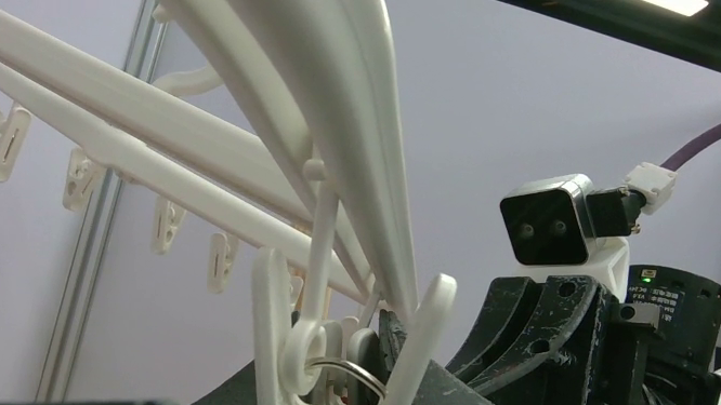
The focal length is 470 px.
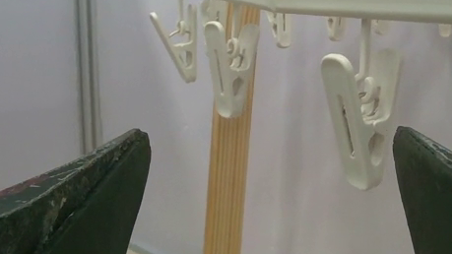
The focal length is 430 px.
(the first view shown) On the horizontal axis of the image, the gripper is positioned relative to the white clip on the right.
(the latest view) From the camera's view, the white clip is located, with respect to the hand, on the right.
